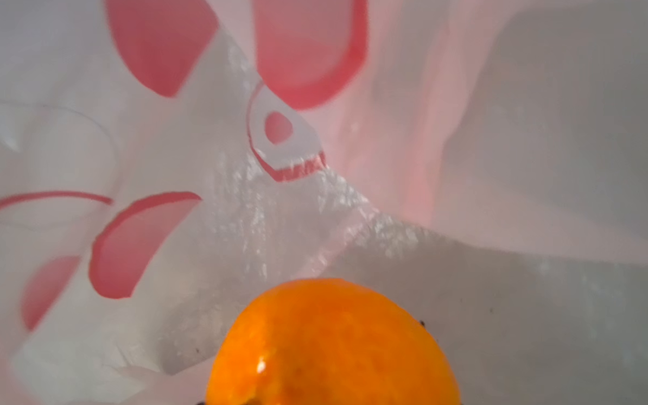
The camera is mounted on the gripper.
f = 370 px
Depth reading at the spot at (459, 316)?

179mm.

How far does the camera sit from the spot at (612, 205)?

175mm.

Please report the distance between the lens and the spot at (582, 67).

189mm.

From the viewpoint of this shot, is the spot at (481, 199) under 90mm away? (Y/N)

N.

Any idea how far the spot at (481, 199) is from the spot at (459, 316)?

57mm.

Tell me the distance from the viewpoint to the spot at (575, 238).

176mm.

I need to know: is the spot at (524, 297) over 300mm from the camera? (Y/N)

N.

